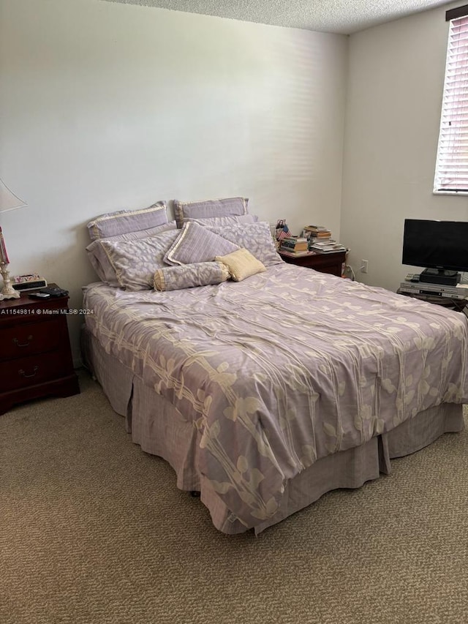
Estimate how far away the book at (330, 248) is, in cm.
407.0
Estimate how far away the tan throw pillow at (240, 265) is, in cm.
327.9
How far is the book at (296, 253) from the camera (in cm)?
398.6
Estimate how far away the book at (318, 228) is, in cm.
424.6
